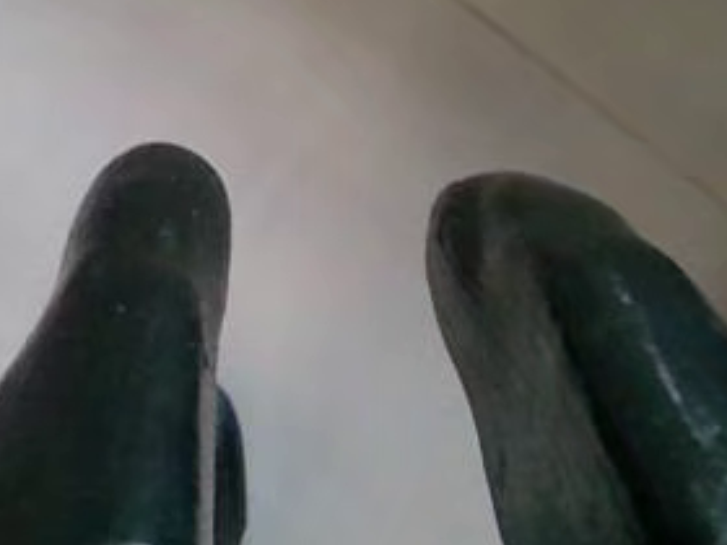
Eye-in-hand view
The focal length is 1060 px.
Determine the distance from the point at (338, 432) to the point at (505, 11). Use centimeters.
27.6
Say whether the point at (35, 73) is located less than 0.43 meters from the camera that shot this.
No
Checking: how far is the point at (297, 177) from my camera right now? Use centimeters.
65.1
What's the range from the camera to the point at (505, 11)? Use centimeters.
65.8
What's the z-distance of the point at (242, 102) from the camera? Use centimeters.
65.1
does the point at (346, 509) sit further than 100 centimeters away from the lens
No
